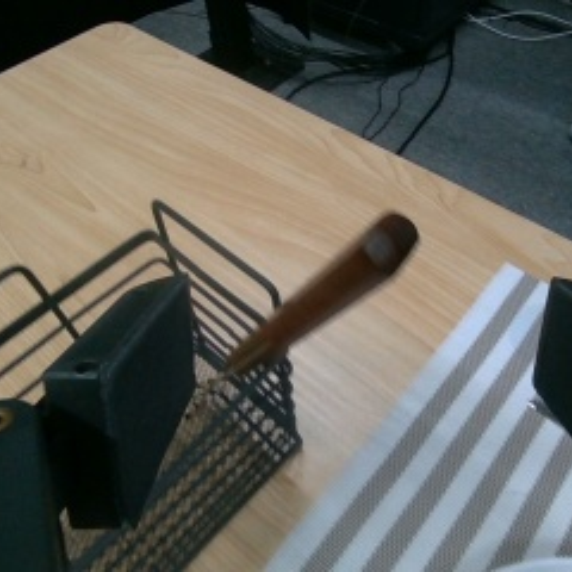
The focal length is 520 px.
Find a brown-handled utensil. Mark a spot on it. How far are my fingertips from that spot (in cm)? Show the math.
Where the fingertips would meet: at (354, 315), depth: about 11.2 cm
Brown-handled utensil: at (322, 291), depth: about 12.0 cm
Ahead = object depth - fingertip depth = 12.0 - 11.2 = 0.8 cm
Right of the fingertips: about -0.7 cm
Down from the fingertips: about -0.5 cm
Distance = sqrt(ahead^2 + right^2 + down^2) = sqrt(0.8^2 + (-0.7)^2 + (-0.5)^2) = 1.2 cm
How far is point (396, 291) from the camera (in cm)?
34.5
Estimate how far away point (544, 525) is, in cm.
25.7
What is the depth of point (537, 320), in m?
0.330
